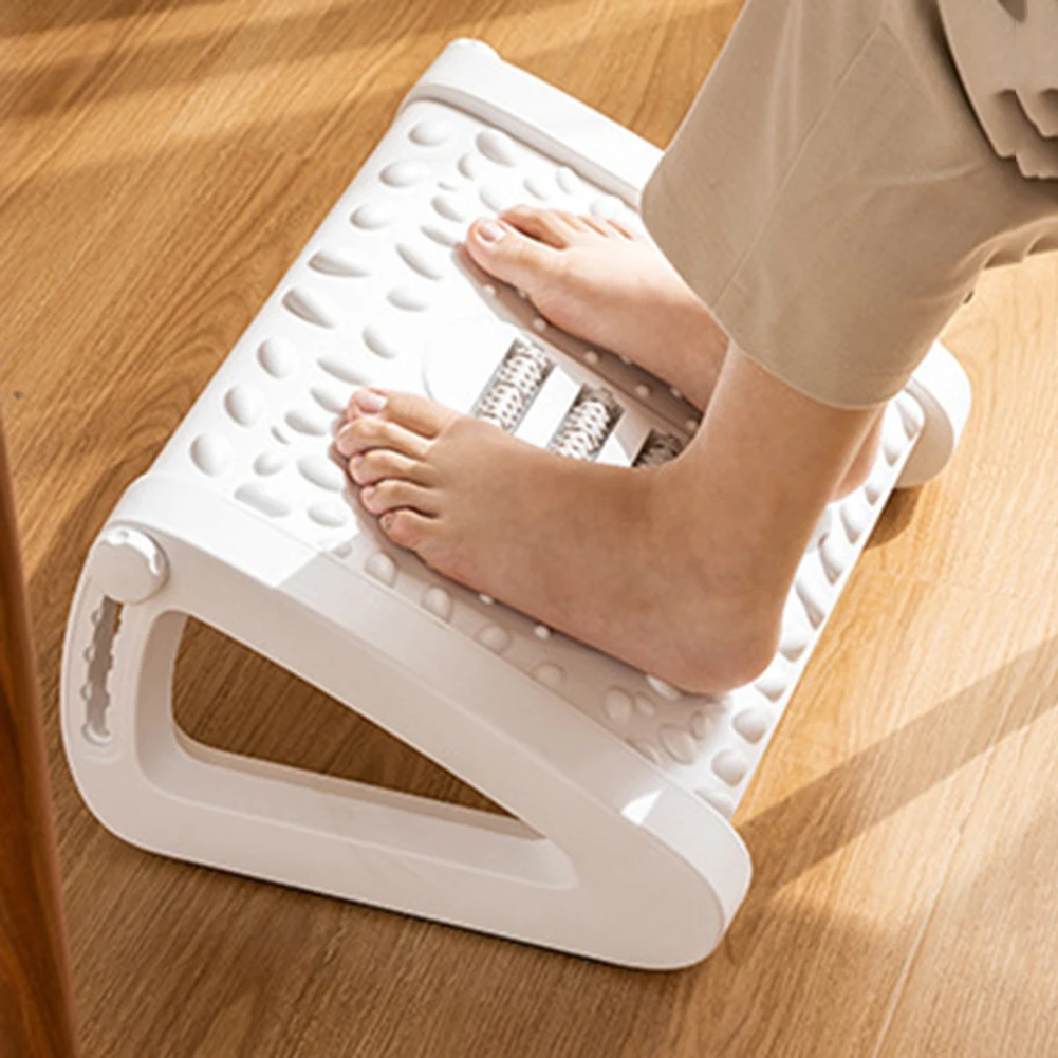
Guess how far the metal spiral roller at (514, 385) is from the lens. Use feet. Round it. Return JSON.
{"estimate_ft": 5}
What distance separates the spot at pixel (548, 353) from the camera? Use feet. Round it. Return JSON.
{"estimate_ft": 5}
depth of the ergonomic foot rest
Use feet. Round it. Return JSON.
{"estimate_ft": 5}
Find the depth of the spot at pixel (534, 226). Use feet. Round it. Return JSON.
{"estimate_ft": 5}
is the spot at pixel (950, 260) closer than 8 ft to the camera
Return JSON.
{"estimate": true}
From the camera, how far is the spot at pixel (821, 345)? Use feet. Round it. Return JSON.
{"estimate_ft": 4}
